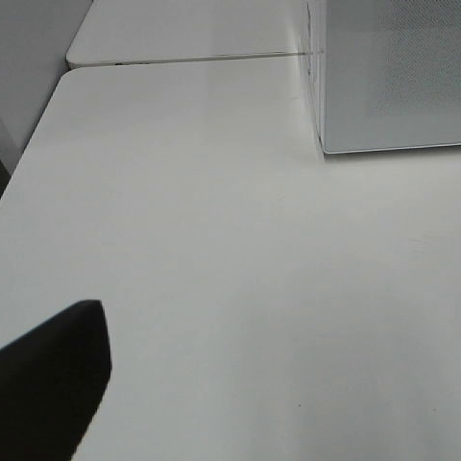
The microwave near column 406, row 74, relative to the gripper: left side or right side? Right.
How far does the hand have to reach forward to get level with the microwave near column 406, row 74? 35.5 centimetres.
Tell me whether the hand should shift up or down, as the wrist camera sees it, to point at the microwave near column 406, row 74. Up.
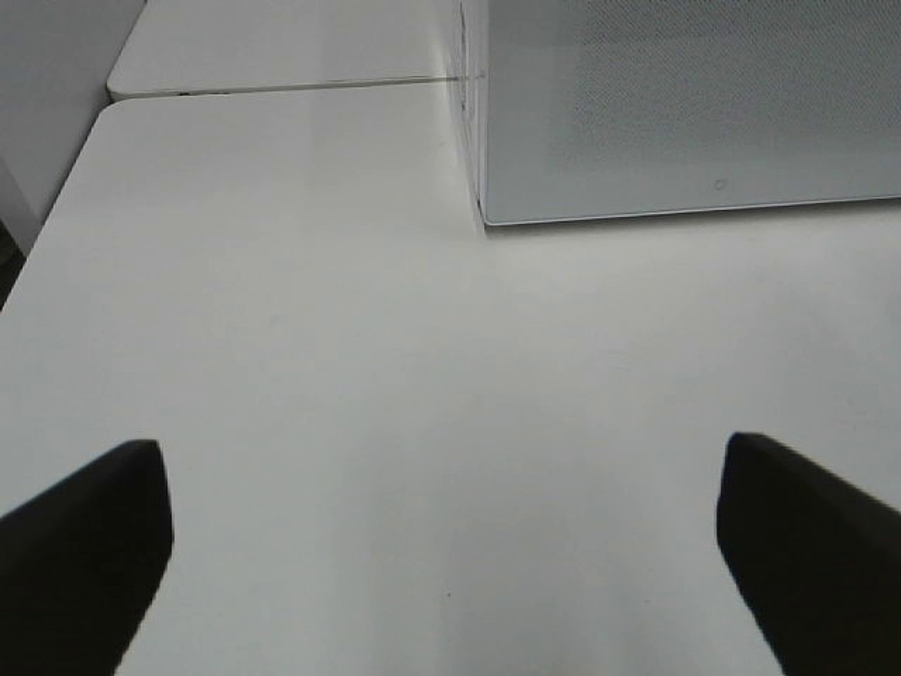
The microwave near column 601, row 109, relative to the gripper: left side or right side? Right.
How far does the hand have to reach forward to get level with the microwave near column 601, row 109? 35.5 centimetres.
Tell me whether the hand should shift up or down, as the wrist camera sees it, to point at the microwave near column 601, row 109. Up.
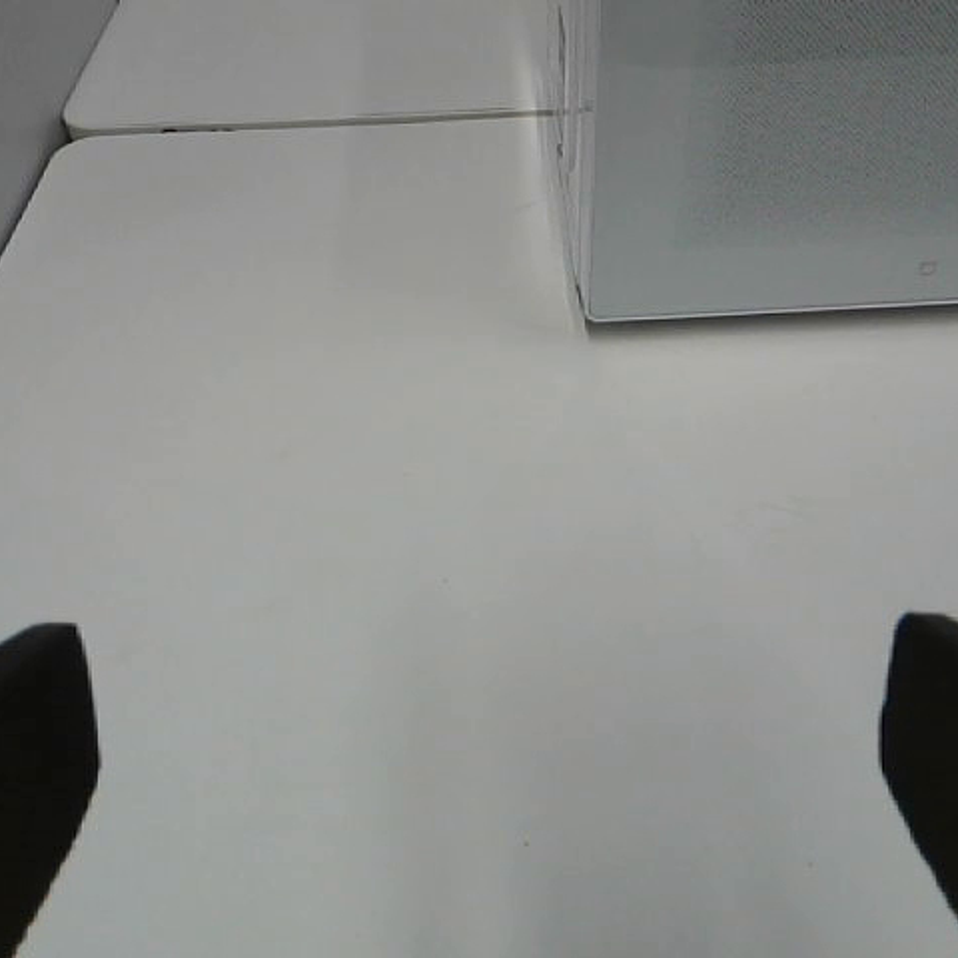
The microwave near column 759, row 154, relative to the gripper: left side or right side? Right.
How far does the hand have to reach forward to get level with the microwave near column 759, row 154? 35.0 centimetres.
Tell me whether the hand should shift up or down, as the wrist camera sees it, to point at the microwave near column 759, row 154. Up.
